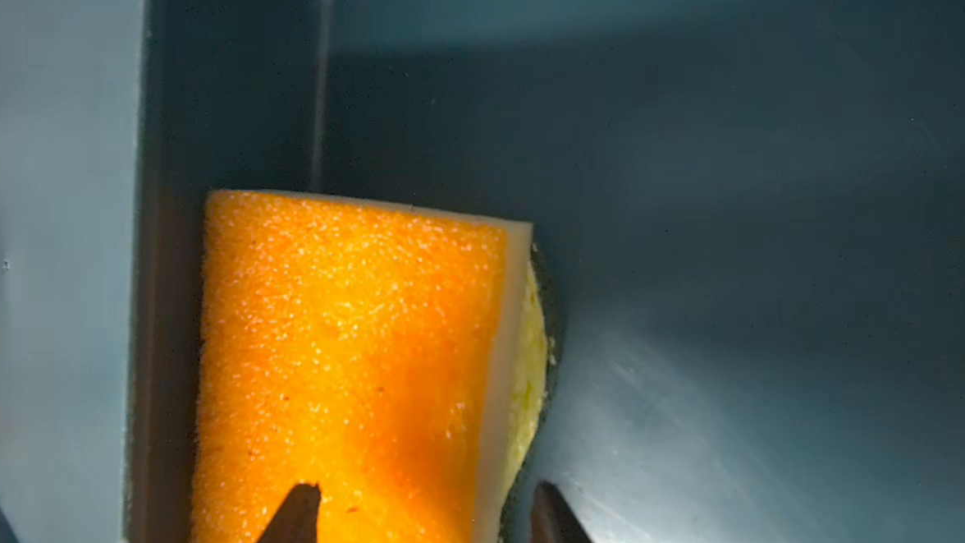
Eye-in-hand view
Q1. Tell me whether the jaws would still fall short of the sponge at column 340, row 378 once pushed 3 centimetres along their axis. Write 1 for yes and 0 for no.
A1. 0

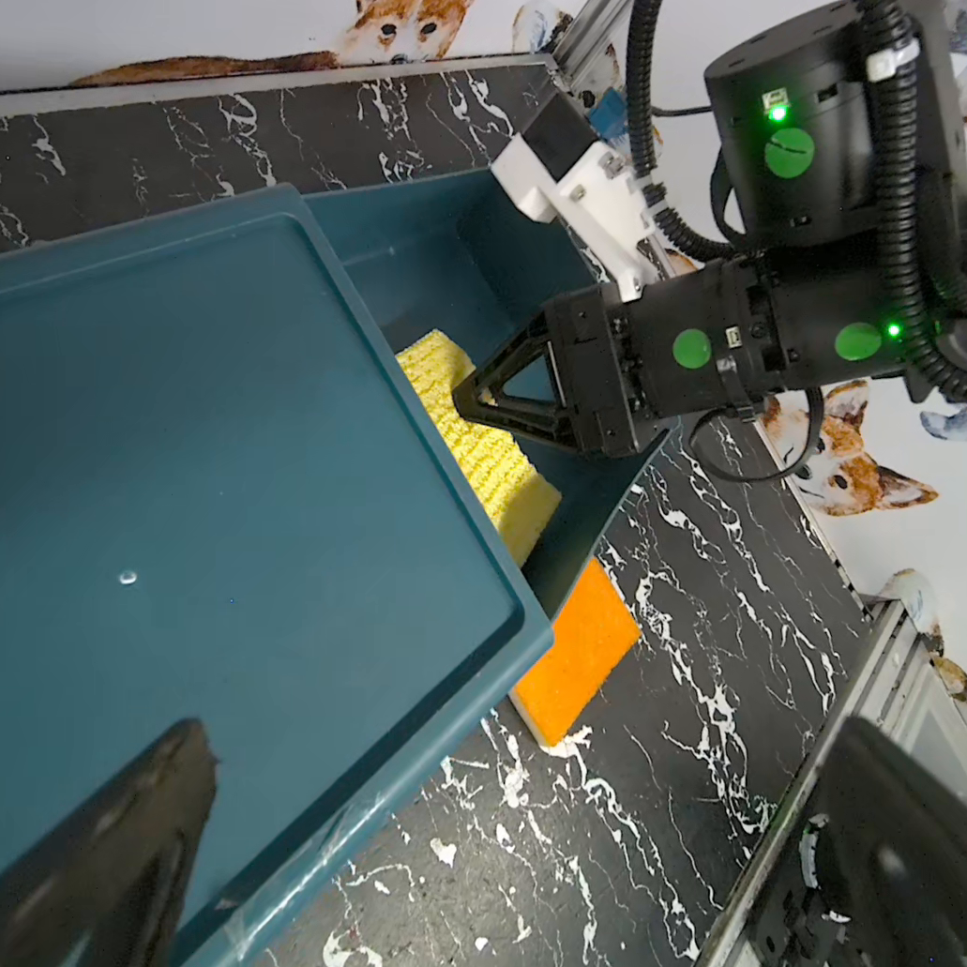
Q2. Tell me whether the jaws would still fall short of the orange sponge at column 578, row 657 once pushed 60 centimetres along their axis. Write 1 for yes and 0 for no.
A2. 0

